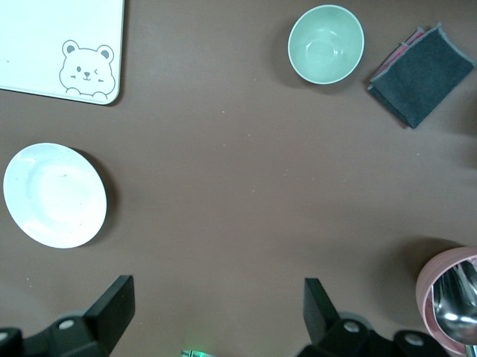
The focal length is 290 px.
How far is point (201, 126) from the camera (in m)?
0.56
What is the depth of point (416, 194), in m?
0.54
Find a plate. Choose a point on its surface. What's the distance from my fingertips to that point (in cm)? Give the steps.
Where the fingertips would meet: at (221, 284), depth ≈ 16.4 cm
Plate: at (54, 189), depth ≈ 60.8 cm
Ahead = object depth - fingertip depth = 60.8 - 16.4 = 44.4 cm
Right of the fingertips ≈ -38.5 cm
Down from the fingertips ≈ -3.9 cm
Total distance = √(ahead² + right² + down²) = √(44.4² + (-38.5)² + (-3.9)²) = 58.9 cm
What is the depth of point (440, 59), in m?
0.48
